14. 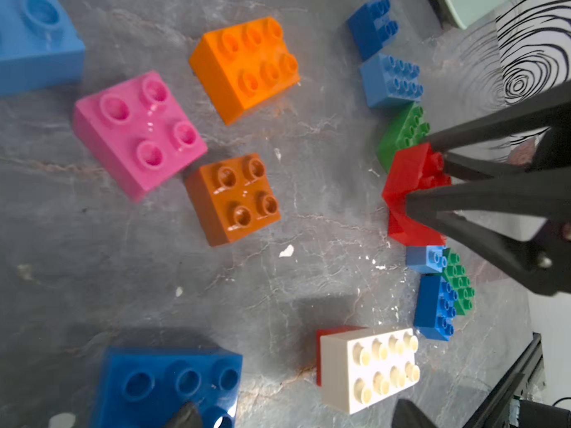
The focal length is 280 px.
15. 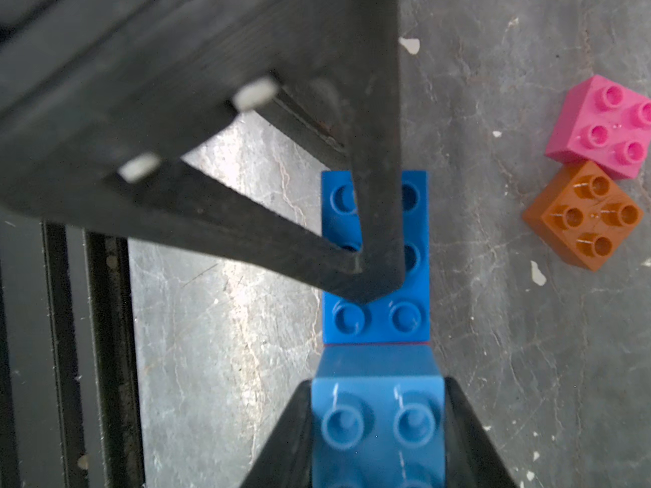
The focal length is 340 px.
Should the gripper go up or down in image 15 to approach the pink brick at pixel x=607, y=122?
up
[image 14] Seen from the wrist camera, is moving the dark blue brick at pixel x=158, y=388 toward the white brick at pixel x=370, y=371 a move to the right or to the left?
right
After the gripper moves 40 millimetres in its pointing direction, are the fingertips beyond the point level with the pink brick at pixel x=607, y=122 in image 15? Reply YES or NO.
NO
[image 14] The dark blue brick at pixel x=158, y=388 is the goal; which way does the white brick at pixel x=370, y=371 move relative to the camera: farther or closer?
closer
